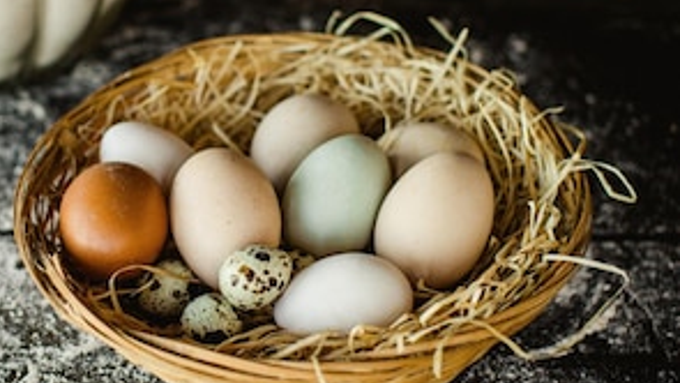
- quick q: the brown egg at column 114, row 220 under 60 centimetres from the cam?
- no
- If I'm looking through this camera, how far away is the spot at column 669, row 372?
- The spot at column 669, row 372 appears at a camera distance of 99.5 centimetres.
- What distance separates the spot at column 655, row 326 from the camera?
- The depth of the spot at column 655, row 326 is 102.1 centimetres.
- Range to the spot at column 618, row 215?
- The spot at column 618, row 215 is at a depth of 108.5 centimetres.
